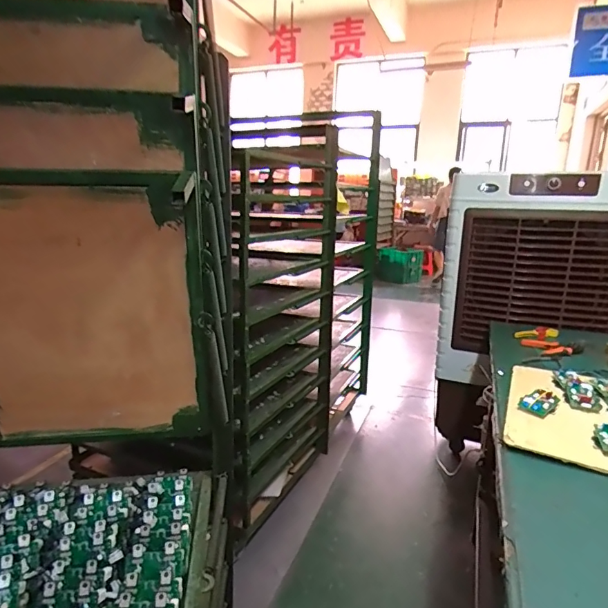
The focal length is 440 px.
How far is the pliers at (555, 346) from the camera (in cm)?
151.3
